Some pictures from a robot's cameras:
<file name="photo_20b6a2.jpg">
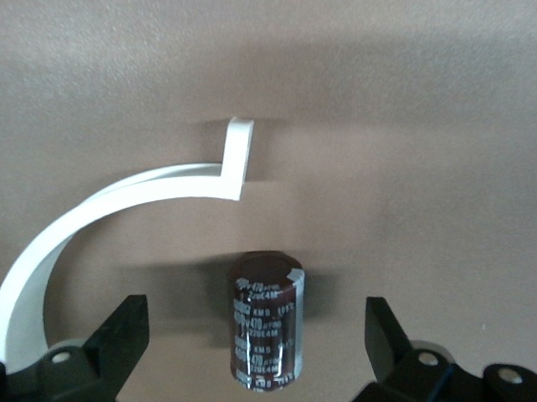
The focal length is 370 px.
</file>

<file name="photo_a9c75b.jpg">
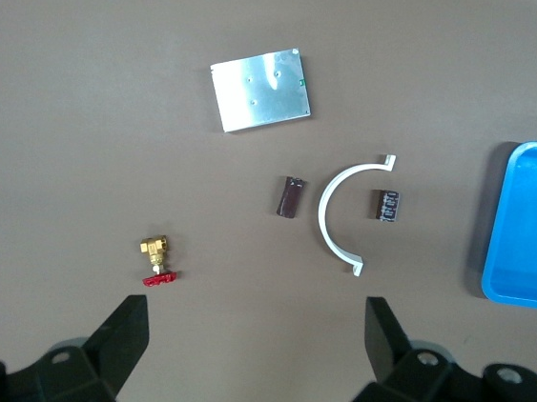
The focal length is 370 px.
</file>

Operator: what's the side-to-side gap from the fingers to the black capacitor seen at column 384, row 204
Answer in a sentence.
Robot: Taken left-right from the claw, the black capacitor seen at column 384, row 204 is located 17.2 cm right.
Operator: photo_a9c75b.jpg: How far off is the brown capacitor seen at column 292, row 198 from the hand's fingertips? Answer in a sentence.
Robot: The separation between the fingertips and the brown capacitor seen at column 292, row 198 measures 40.9 cm.
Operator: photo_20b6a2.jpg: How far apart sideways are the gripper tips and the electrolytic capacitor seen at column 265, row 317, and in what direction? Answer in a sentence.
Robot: The TCP must translate sideways to align with the electrolytic capacitor seen at column 265, row 317, by 0.5 cm right.
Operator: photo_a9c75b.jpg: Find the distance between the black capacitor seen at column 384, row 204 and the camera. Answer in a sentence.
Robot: From the lens, the black capacitor seen at column 384, row 204 is about 57.2 cm away.
